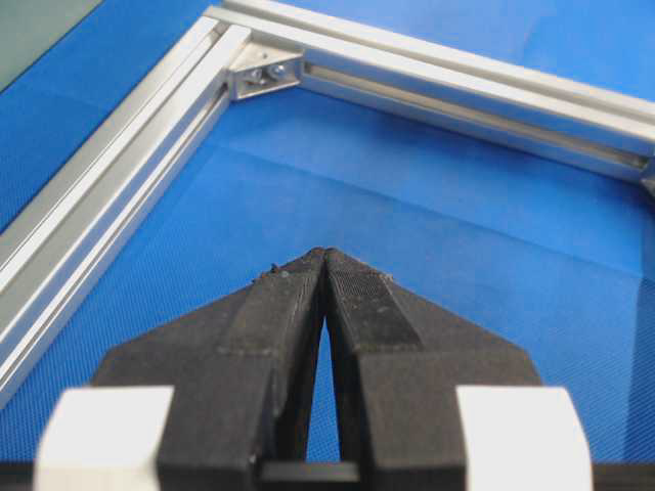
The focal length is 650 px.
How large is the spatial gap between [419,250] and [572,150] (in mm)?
91

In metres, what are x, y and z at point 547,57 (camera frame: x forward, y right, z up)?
(0.363, 0.129, 0.102)

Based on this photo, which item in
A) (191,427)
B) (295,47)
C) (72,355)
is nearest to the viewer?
(191,427)

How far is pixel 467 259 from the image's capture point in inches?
10.54

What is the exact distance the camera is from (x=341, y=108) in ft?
1.066

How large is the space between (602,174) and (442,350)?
0.839 ft

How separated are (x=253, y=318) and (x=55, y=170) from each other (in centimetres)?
22.3

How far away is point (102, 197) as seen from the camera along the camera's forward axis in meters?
0.256

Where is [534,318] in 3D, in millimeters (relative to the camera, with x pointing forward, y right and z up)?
(251, 84, -30)

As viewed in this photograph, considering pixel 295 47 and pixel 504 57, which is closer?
pixel 295 47

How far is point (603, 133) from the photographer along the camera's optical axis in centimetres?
28.5

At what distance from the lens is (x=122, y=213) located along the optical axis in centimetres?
26.2

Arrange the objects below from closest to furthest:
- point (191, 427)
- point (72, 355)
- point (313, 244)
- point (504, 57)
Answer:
point (191, 427) < point (72, 355) < point (313, 244) < point (504, 57)

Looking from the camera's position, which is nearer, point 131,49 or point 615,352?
point 615,352

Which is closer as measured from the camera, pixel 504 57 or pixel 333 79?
pixel 333 79

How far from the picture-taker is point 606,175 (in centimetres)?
30.1

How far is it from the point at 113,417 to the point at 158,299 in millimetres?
184

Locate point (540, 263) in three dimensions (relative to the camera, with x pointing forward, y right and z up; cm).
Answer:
(26.8, 9.3, -0.9)

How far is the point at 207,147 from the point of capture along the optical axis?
0.302 m

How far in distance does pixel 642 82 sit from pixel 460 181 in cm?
13.9

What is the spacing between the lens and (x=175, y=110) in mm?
288

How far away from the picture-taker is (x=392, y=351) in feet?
0.259

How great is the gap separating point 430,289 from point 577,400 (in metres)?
0.066
